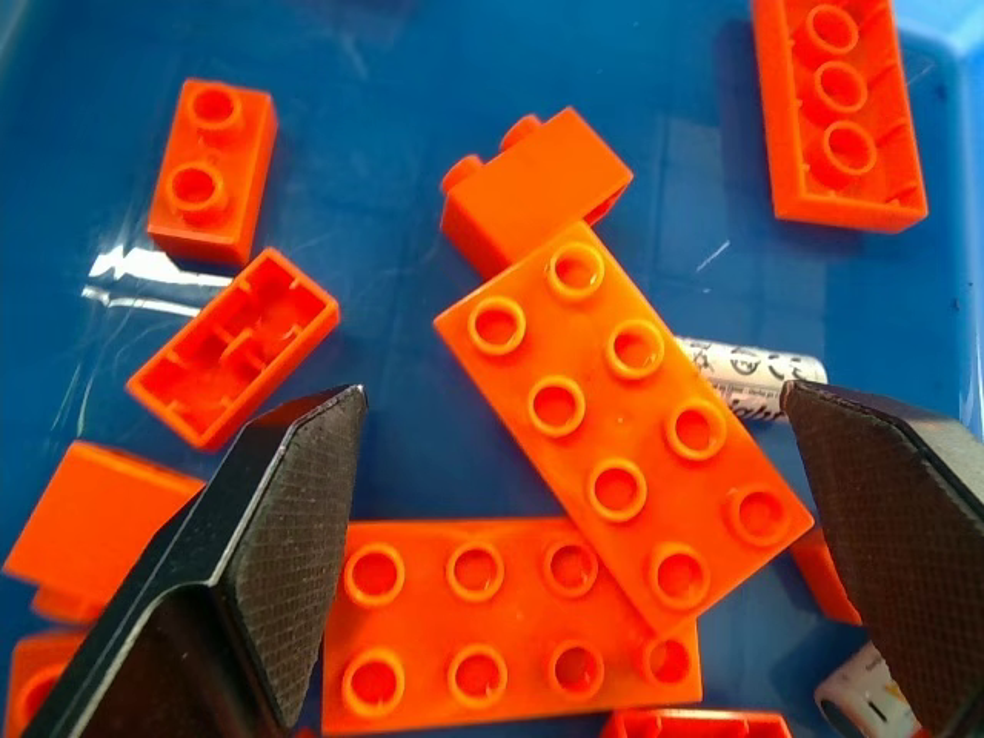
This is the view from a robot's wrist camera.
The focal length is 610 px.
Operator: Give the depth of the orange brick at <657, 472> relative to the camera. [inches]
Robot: 3.8 inches.
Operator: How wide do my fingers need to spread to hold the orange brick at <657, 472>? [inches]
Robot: 1.2 inches.
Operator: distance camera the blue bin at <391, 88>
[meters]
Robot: 0.129 meters.
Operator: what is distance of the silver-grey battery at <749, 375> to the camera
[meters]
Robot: 0.117 meters.
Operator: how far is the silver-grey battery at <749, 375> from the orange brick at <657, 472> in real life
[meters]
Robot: 0.035 meters.
